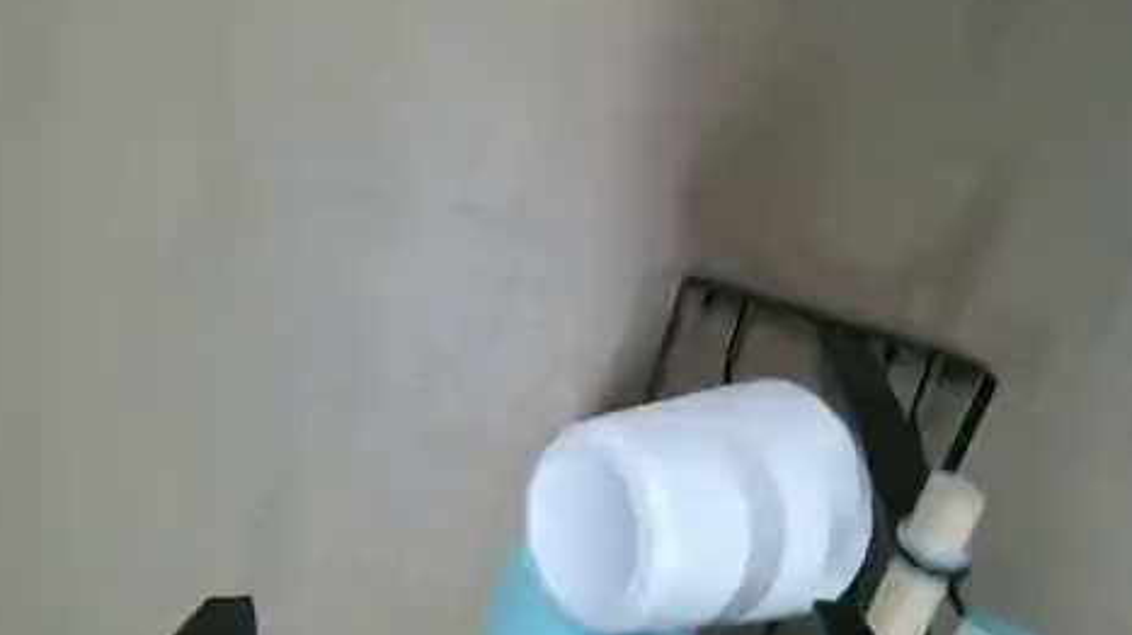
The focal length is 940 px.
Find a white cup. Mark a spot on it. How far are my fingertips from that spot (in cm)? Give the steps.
Where the fingertips would meet: pixel (538, 614), depth ≈ 15.6 cm
White cup: pixel (706, 507), depth ≈ 24.9 cm
Ahead = object depth - fingertip depth = 24.9 - 15.6 = 9.3 cm
Right of the fingertips ≈ 3.9 cm
Down from the fingertips ≈ 0.2 cm
Distance = sqrt(ahead^2 + right^2 + down^2) = sqrt(9.3^2 + 3.9^2 + 0.2^2) = 10.1 cm
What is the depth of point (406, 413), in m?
0.41
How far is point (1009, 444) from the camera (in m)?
0.39
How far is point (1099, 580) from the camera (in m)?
0.40
